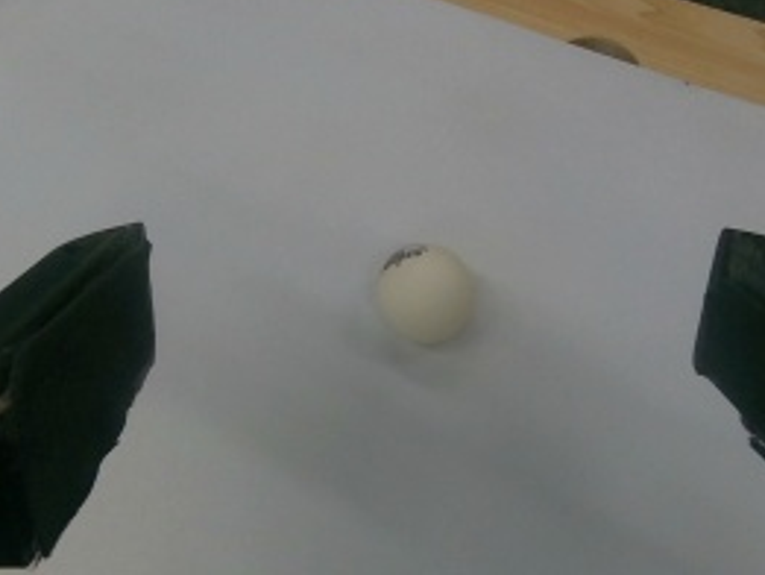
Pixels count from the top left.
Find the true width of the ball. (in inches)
1.6
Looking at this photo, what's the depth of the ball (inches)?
9.6
